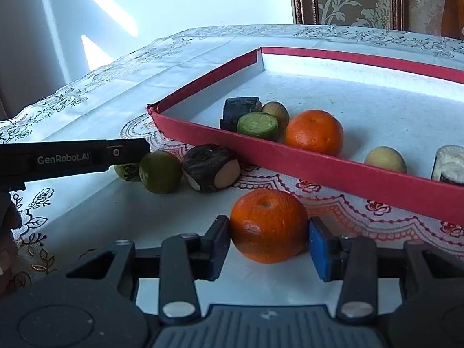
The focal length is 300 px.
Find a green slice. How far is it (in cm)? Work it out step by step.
Location: (260, 124)
Opposite edges: (238, 120), (279, 128)
Span in pixels = sqrt((279 - 238)**2 + (128 - 120)**2) = 42 px
Actual span ~ 3.3 cm
Depth = focal length * actual span / span in pixels = 300 * 3.3 / 42 = 23.6 cm
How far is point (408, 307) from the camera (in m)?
0.053
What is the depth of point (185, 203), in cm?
21.2
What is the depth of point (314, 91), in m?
0.340
